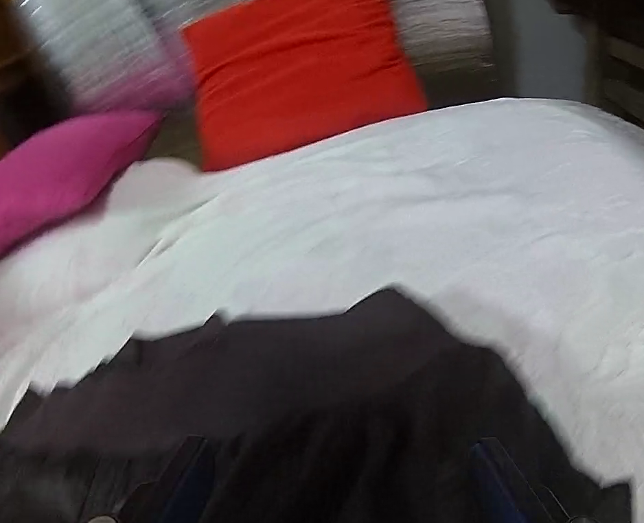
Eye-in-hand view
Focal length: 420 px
Question: Pixel (x=290, y=114) is how far from the camera in m?
Answer: about 0.679 metres

Question: Would pixel (x=132, y=342) be farther from the viewpoint than pixel (x=616, y=113)?
Answer: no

Question: i need the depth for pixel (x=607, y=160)
Use m.
Answer: about 0.370 metres

Question: Who's farther from the camera here, pixel (x=345, y=306) or pixel (x=588, y=106)?
Answer: pixel (x=588, y=106)

Question: Compute the norm of the vector from pixel (x=452, y=119) to pixel (x=588, y=106). Use m.
Answer: about 0.219 metres

Question: What's the depth to pixel (x=452, y=119) in m?
Answer: about 0.559 metres

Question: Distance, pixel (x=607, y=160) to pixel (x=345, y=306) in m?
Answer: about 0.326 metres

Question: Using depth, how far is pixel (x=616, y=113) from pixel (x=290, y=114) in m?
Answer: about 0.704 metres

